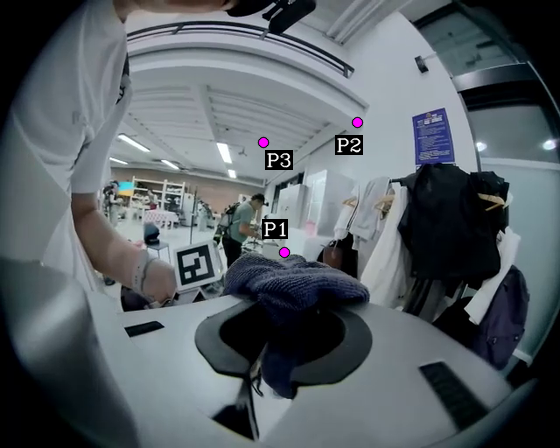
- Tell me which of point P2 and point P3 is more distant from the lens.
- point P3
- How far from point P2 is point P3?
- 2.00 metres
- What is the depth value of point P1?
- 1.62 metres
